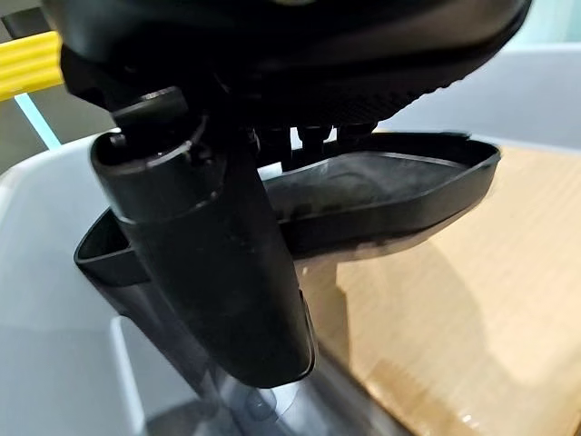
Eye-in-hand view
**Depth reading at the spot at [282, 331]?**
approximately 8.1 centimeters

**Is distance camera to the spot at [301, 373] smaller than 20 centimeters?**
yes

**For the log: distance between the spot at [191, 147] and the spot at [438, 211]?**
approximately 14.0 centimeters

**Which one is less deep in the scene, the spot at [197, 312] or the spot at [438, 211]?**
the spot at [197, 312]

